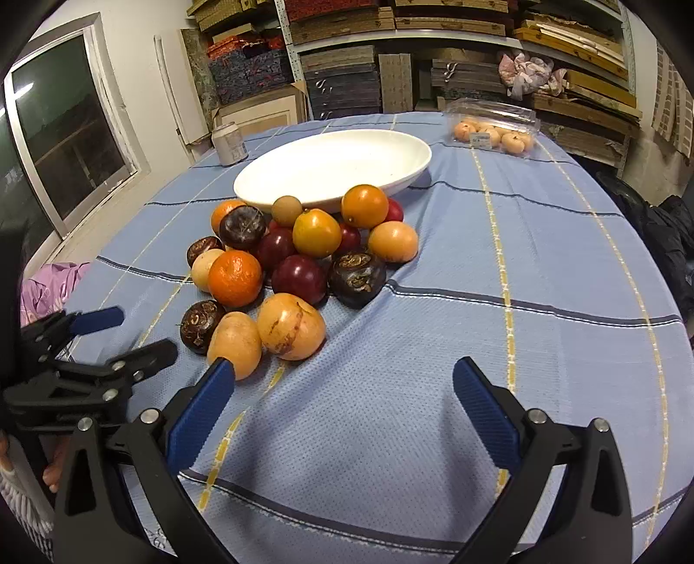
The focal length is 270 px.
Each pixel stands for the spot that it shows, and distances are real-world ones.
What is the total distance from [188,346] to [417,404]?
16.9cm

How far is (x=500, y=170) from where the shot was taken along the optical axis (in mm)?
308

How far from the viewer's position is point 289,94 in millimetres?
1128

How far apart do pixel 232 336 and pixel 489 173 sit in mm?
358

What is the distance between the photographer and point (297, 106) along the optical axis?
1.164 meters

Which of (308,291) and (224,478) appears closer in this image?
(224,478)

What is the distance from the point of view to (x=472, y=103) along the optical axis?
1.197 ft

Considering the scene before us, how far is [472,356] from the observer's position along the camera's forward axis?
150 mm

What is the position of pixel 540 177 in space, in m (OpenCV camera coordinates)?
(0.287, -0.157, 0.284)

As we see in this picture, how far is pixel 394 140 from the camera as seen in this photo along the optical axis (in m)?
0.356

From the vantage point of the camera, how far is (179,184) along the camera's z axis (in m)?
0.489

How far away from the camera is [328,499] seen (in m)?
0.107

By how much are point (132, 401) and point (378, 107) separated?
4.901ft

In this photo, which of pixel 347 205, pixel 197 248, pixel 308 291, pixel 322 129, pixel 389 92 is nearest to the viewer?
pixel 308 291

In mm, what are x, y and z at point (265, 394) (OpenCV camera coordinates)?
(-49, 68, 153)

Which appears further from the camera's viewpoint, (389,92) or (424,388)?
(389,92)

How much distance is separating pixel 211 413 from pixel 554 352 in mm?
200
